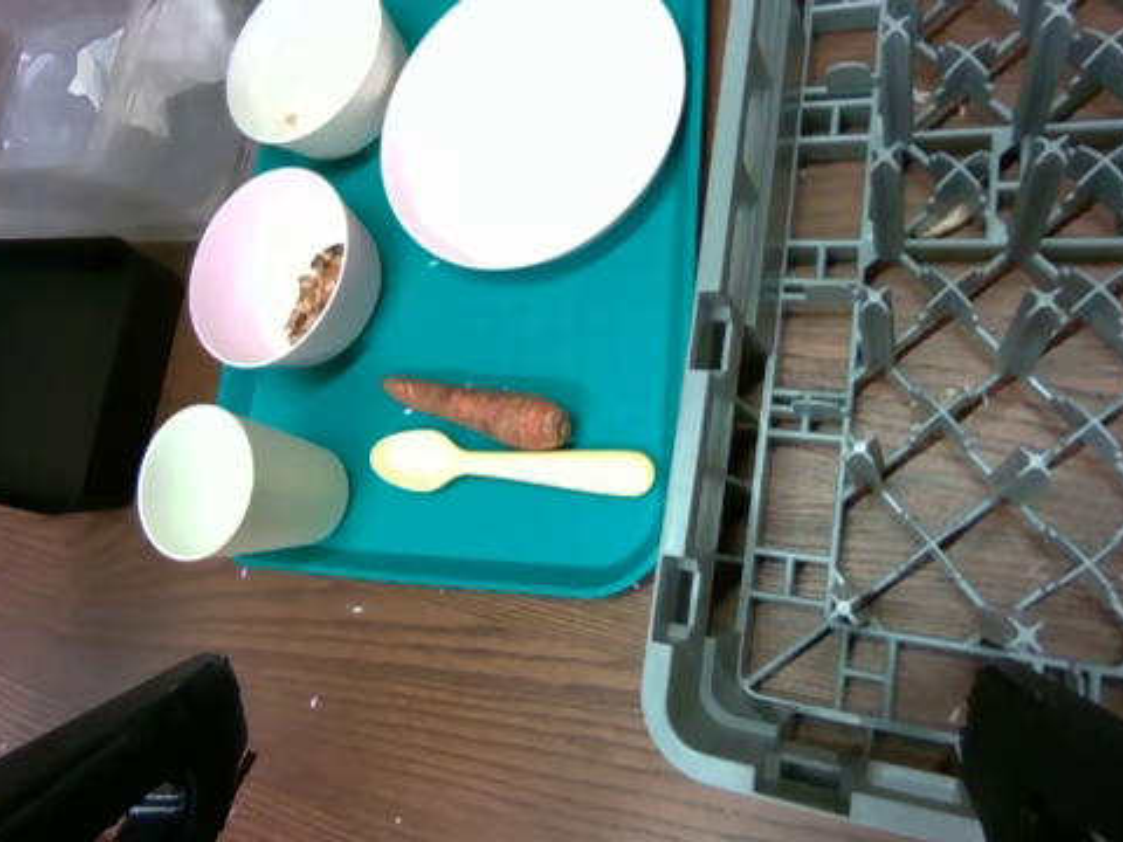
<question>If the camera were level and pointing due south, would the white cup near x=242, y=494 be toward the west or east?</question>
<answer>East</answer>
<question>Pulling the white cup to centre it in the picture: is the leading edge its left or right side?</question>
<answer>Right</answer>
